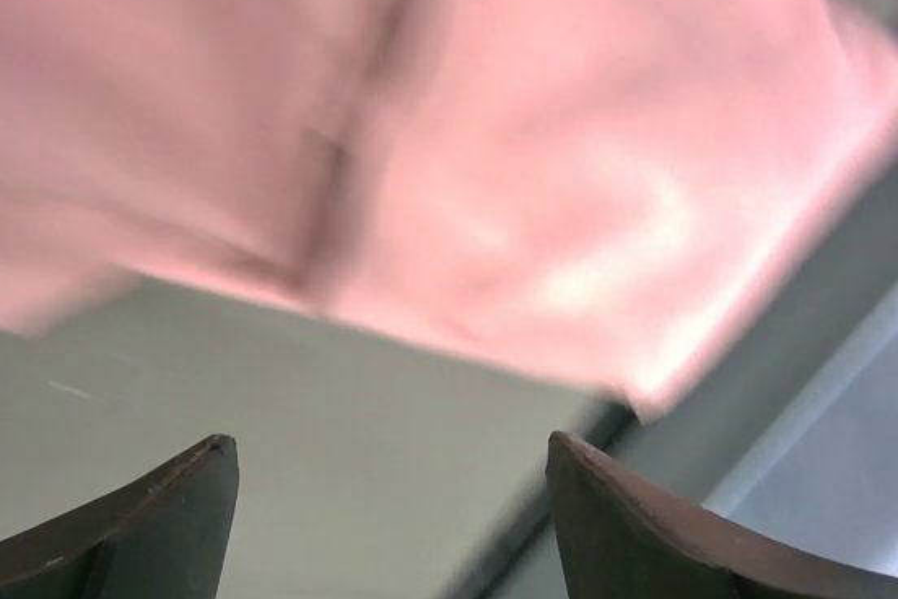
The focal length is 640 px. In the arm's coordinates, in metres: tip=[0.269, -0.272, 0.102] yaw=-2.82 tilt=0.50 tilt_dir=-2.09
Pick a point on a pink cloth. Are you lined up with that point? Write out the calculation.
Pink cloth: at (596, 163)
Spot straight below the gripper: (295, 300)
Offset right in the image ≈ 0.098 m
Offset up in the image ≈ 0.043 m
Image right, in the arm's axes = (cos(yaw), sin(yaw)) = (cos(-2.82), sin(-2.82)) = (-0.949, -0.316)
Image up, in the arm's axes = (-sin(yaw), cos(yaw)) = (0.316, -0.949)
Move = offset right × image right + offset up × image up = 0.098 × (-0.949, -0.316) + 0.043 × (0.316, -0.949) = (-0.079, -0.072) m
Target = tip + move = (0.269, -0.272) + (-0.079, -0.072) = (0.190, -0.344) m
Length of the move = √((-0.079)² + (-0.072)²) = 0.107 m
Lined up (within 0.02 m)? 0.107 ≥ 0.02, so no
